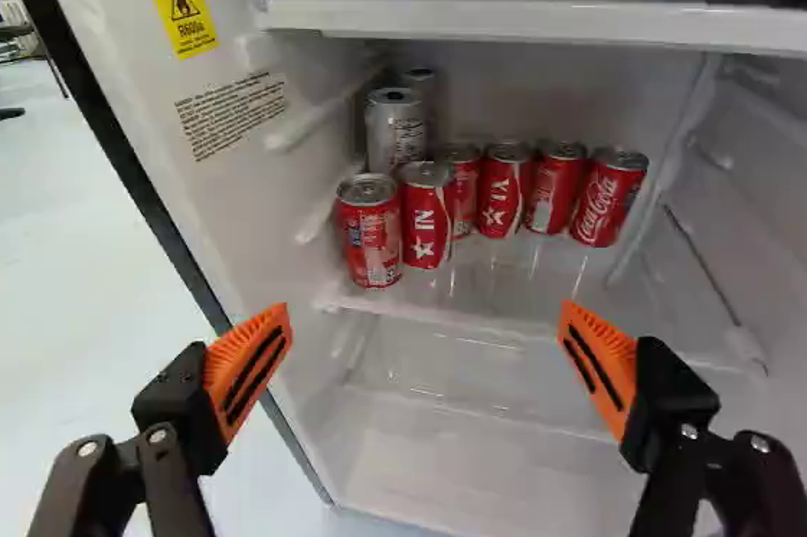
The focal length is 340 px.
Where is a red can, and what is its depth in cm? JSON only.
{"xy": [617, 174], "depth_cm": 33.8}
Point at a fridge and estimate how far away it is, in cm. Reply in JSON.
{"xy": [680, 20], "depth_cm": 15.9}
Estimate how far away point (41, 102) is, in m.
2.095
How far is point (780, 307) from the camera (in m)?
0.269
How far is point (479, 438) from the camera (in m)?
0.569
